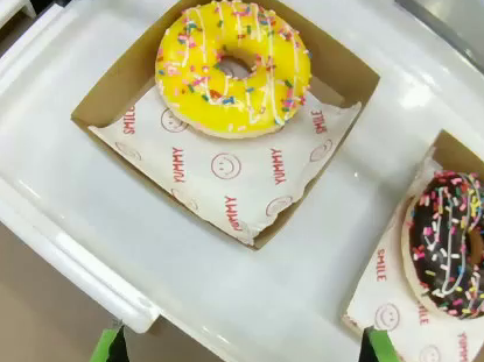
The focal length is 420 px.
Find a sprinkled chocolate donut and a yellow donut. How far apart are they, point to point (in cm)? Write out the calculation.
Sprinkled chocolate donut: at (461, 231), depth ≈ 22.2 cm
Yellow donut: at (223, 105), depth ≈ 22.8 cm
Offset in the image plane ≈ 15.7 cm
Depth offset = 22.8 - 22.2 = 0.6 cm
Total distance = √(offset in the image plane² + depth offset²) = √(15.7² + 0.6²) = 15.7 cm
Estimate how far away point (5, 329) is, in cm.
22.9
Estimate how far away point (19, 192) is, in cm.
23.0
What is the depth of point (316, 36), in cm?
24.8
